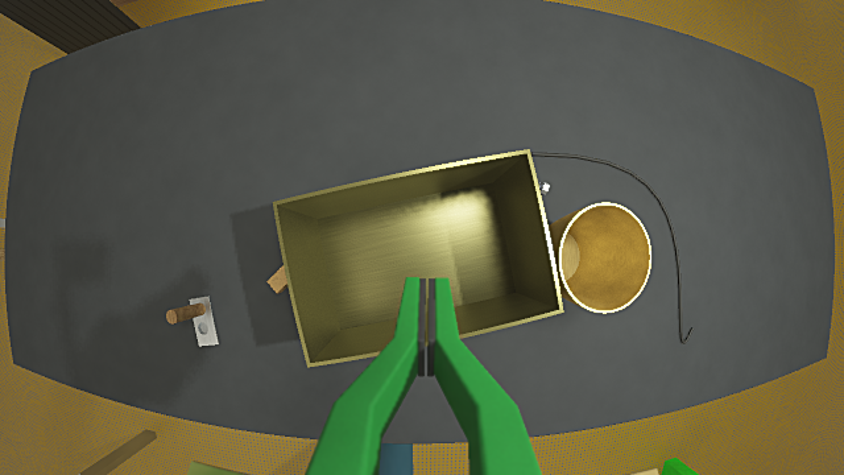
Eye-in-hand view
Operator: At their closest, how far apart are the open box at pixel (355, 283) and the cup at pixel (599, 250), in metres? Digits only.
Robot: 0.006
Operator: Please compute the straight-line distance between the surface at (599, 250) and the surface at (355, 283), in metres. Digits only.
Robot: 0.284
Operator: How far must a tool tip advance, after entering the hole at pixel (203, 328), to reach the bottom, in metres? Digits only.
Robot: 0.007
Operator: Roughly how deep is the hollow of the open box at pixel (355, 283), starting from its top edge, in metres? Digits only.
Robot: 0.138
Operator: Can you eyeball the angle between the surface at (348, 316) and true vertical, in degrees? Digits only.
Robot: 90
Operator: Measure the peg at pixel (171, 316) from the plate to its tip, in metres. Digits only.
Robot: 0.067
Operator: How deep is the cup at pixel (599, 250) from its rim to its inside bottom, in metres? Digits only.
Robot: 0.132
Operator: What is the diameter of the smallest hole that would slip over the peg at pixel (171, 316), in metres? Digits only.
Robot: 0.016
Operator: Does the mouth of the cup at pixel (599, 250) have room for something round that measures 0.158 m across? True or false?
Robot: false
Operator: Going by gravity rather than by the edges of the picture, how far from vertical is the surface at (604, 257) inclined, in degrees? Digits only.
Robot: 7
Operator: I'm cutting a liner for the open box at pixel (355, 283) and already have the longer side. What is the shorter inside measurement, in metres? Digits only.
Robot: 0.133
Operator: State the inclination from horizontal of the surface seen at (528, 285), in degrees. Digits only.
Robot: 90
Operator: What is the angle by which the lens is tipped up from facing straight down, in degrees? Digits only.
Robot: 3
